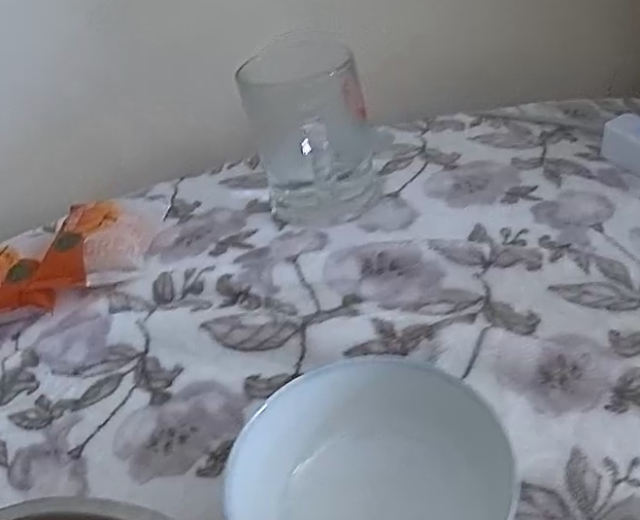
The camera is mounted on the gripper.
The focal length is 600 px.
Is pixel (x=166, y=445) farther from the camera than pixel (x=319, y=28), or is it the other way around? pixel (x=319, y=28)
What depth does the camera see pixel (x=263, y=100) at in metres? Just the number. 0.382
Is pixel (x=144, y=448) farther from the camera than pixel (x=533, y=516), or is it the other way around? pixel (x=144, y=448)
distance camera pixel (x=120, y=175)
(Unit: metres) Just the number. 0.558
Are the camera and pixel (x=570, y=86) separated by more than 1m? Write 1 for yes and 0 for no. 0
